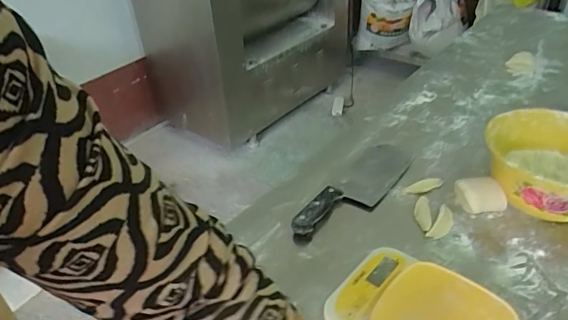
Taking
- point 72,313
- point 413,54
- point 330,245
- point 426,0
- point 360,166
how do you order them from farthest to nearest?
point 413,54
point 426,0
point 72,313
point 360,166
point 330,245

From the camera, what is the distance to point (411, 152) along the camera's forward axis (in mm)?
801

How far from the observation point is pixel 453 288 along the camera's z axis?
1.721 ft

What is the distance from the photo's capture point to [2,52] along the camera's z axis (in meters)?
0.190

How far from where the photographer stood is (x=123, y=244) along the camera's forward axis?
0.785ft

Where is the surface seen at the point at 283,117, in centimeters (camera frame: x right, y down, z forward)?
(-0.2, -22.8, 239.0)

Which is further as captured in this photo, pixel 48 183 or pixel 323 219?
pixel 323 219

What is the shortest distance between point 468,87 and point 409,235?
499 mm

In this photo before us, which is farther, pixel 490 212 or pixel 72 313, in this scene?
pixel 72 313

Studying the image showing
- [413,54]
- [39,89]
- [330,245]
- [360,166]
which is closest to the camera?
[39,89]

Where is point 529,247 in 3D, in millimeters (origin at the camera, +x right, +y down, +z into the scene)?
(341, 121, 613)

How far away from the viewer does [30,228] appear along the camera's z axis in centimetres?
20.9

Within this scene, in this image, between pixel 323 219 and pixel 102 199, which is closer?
pixel 102 199

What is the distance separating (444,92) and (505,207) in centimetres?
38.9

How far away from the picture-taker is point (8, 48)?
0.193 meters

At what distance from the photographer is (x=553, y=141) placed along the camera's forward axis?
2.382 ft

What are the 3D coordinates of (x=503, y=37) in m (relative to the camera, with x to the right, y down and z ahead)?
(0.594, -0.331, 1.196)

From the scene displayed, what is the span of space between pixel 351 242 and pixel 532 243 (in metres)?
0.253

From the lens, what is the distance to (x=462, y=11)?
7.291 ft

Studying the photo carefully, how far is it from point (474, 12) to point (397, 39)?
0.402m

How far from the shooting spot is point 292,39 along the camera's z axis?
2052mm

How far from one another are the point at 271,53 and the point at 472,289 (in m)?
1.591

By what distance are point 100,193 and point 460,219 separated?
56.4 centimetres
